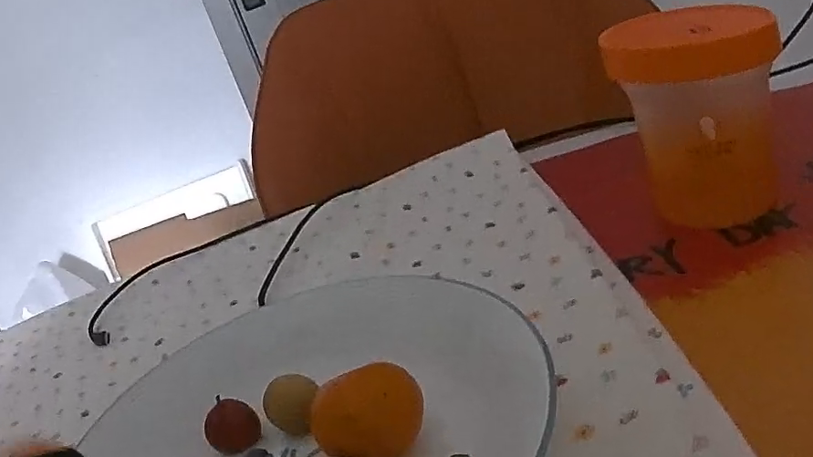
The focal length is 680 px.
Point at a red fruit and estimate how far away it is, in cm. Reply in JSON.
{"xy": [232, 428], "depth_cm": 29.8}
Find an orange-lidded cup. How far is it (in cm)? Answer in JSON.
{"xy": [693, 69], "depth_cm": 28.6}
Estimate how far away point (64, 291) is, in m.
1.662
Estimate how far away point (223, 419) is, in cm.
29.8
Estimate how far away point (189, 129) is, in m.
1.713
